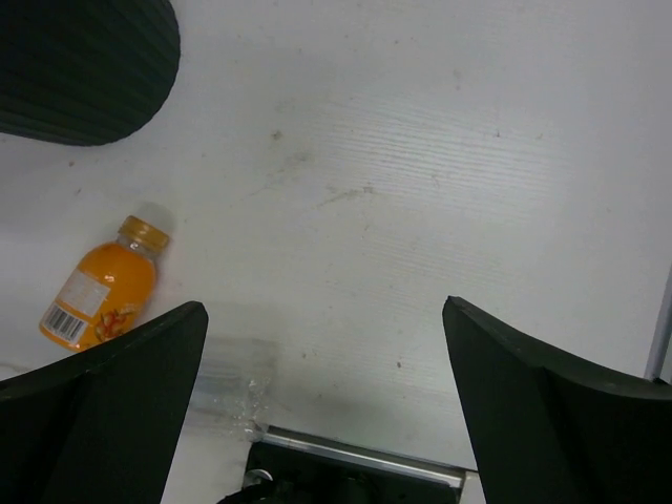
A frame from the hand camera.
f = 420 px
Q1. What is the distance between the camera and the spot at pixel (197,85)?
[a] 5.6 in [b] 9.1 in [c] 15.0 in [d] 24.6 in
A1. [c] 15.0 in

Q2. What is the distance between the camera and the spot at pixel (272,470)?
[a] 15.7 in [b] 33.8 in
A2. [a] 15.7 in

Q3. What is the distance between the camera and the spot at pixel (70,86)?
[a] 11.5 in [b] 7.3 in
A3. [a] 11.5 in

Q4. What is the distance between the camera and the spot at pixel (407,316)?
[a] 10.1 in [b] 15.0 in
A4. [b] 15.0 in

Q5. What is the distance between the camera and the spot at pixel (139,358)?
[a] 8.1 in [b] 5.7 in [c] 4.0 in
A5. [c] 4.0 in

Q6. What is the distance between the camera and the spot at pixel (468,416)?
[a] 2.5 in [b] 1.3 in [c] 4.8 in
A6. [c] 4.8 in

